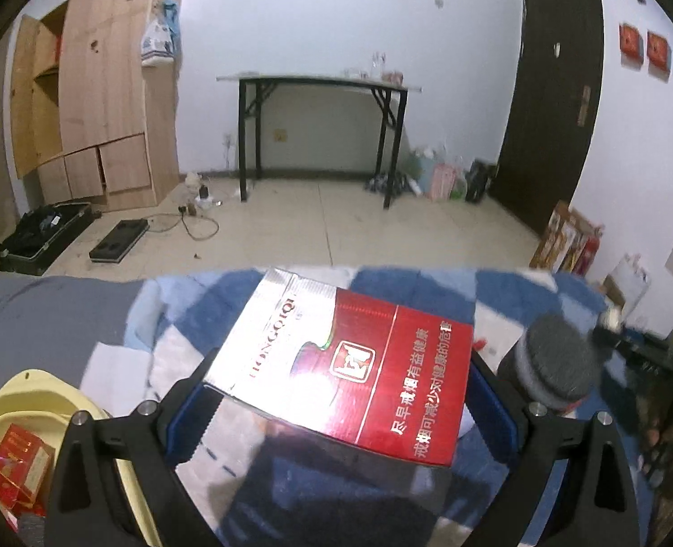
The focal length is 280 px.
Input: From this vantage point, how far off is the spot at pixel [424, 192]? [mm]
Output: It's about 1890 mm away.
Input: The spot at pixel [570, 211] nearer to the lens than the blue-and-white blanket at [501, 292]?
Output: no
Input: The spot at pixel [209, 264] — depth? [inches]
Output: 41.2 in, roughly.
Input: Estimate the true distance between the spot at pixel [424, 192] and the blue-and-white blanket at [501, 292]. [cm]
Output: I'd say 177.9 cm.
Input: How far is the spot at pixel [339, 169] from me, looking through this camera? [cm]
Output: Depth: 192.6 cm.
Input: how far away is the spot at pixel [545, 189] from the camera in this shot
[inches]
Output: 58.8 in.
